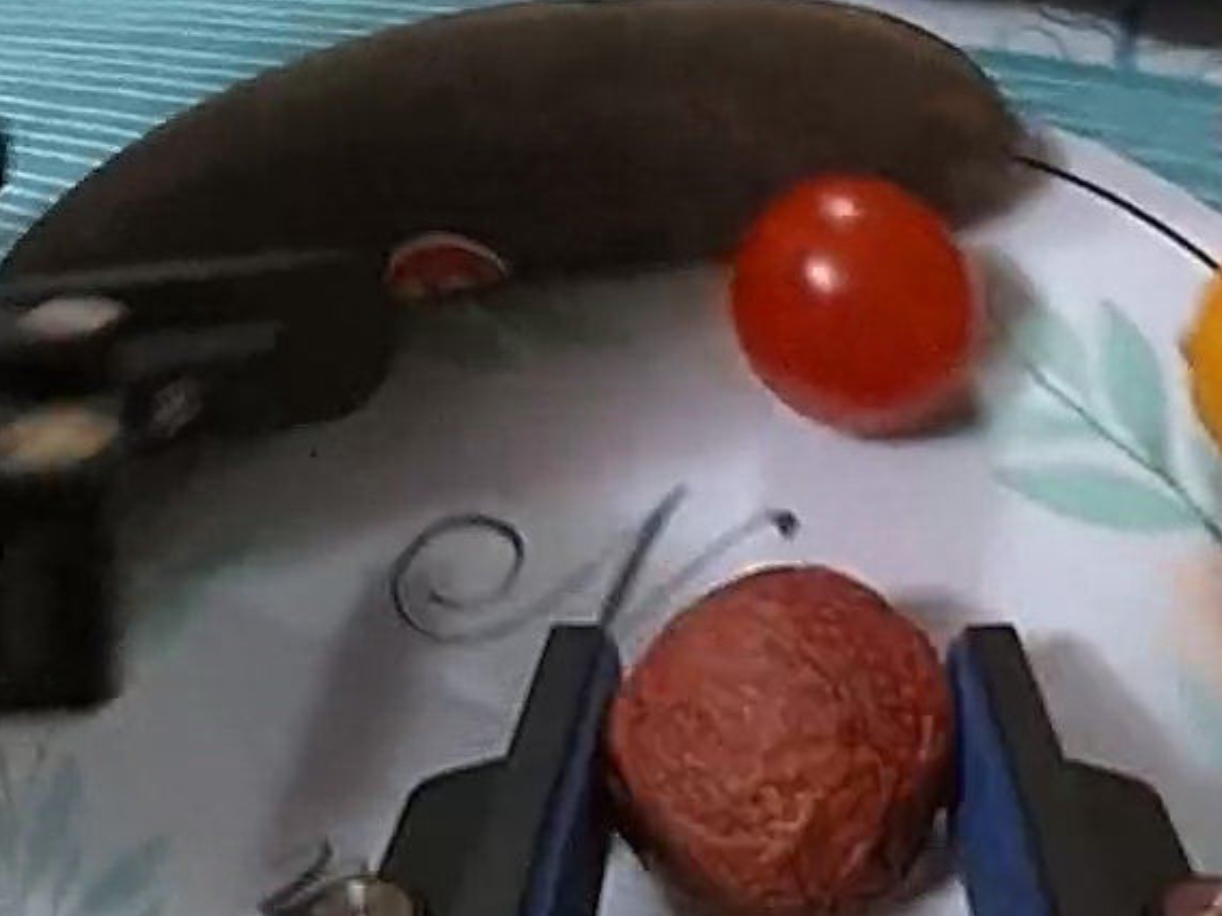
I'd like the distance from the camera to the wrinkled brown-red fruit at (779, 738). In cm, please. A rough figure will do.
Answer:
approximately 10 centimeters
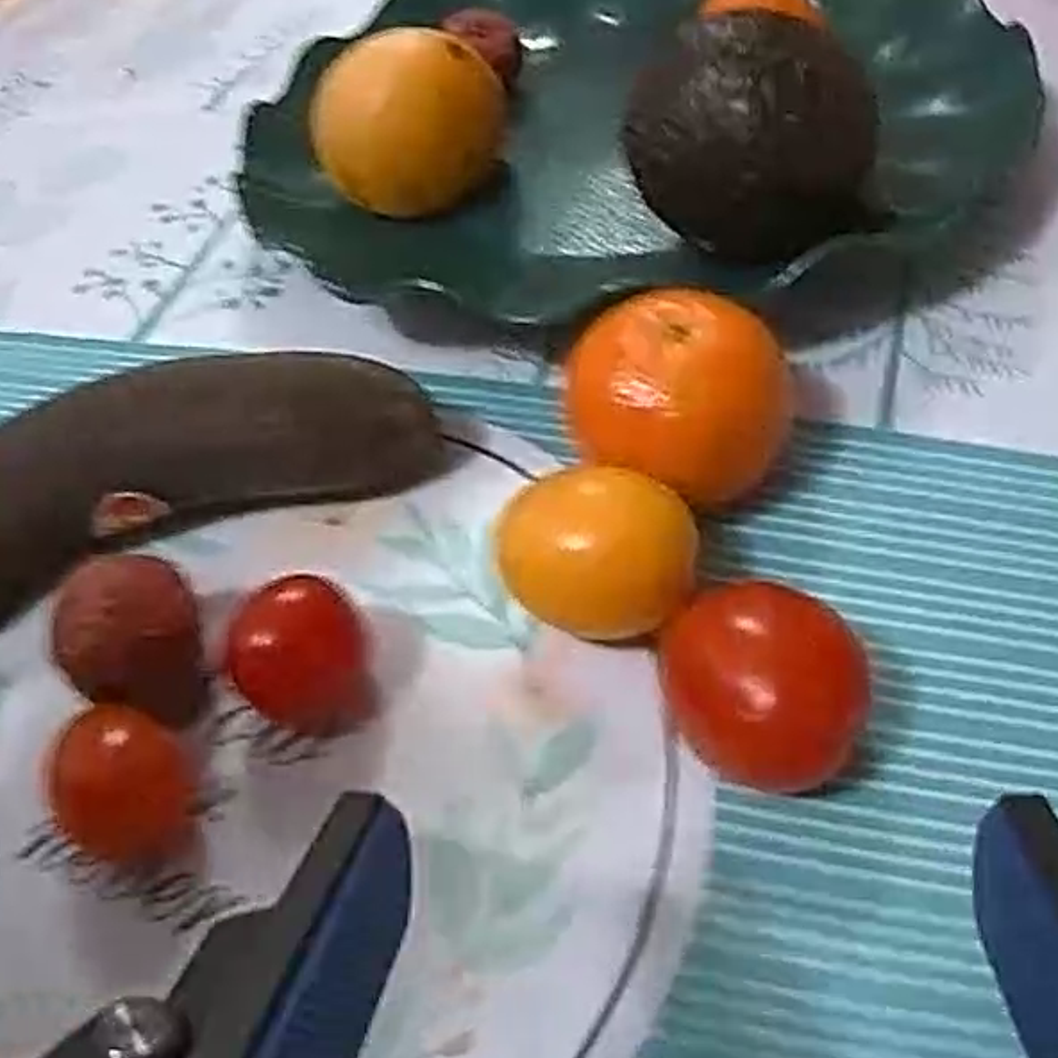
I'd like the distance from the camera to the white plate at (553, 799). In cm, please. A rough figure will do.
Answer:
approximately 18 centimeters
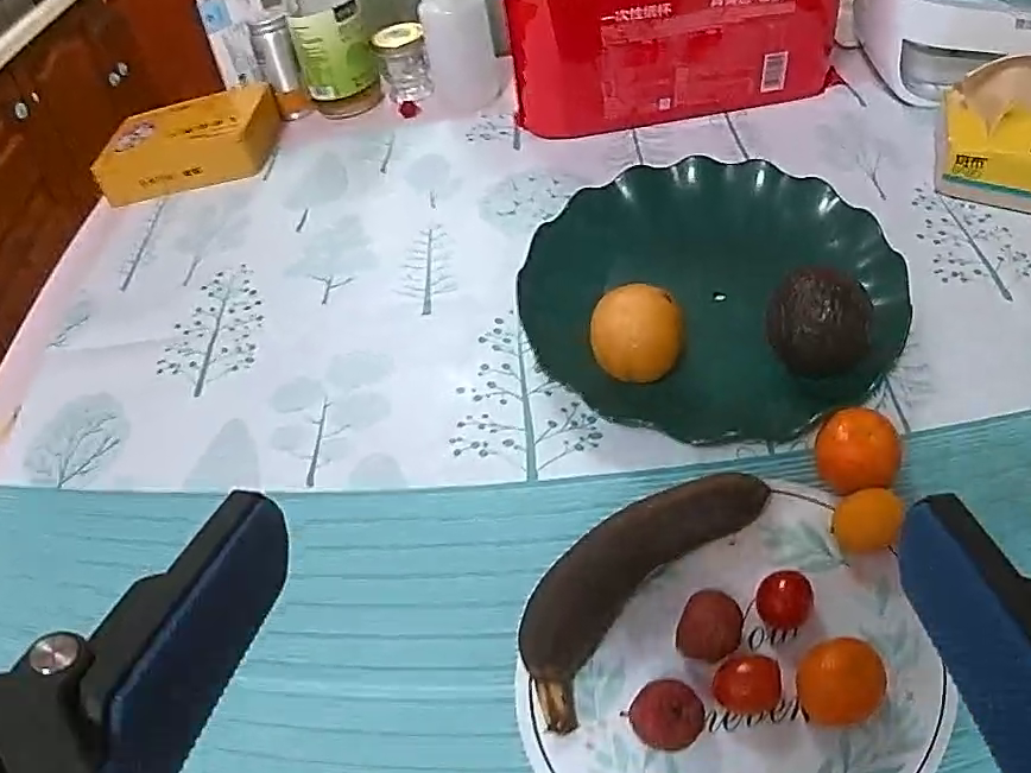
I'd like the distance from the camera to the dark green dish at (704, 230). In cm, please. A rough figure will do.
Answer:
approximately 50 centimeters
